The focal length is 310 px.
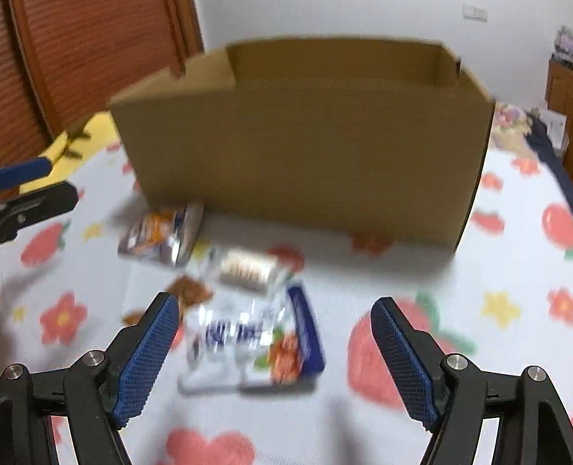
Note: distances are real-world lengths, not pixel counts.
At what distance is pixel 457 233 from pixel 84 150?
2.602 ft

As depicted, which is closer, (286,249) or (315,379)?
(315,379)

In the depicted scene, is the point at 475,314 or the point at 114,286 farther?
the point at 114,286

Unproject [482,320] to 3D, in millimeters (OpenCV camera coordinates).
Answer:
(129, 60, 165)

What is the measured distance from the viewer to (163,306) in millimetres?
100

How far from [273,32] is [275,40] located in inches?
71.83

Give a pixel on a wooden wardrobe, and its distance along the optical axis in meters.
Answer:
[75, 8], 0.563 meters

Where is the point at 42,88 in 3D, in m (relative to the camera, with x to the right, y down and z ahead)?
(-0.672, -0.388, 0.564)

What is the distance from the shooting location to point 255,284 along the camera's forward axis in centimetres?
20.5

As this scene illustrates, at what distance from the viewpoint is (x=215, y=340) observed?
162 millimetres

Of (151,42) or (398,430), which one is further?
(151,42)

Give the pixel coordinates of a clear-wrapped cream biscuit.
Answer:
[249,270]

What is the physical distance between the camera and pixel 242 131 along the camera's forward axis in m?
0.200

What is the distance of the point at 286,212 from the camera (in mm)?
244

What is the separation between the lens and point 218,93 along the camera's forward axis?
0.182m

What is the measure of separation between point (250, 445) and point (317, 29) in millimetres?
2137

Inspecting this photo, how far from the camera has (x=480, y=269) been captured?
0.195 meters

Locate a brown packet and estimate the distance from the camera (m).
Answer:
[189,290], 0.209 m

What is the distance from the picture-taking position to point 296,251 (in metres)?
0.233

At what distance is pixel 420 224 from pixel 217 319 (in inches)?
6.08
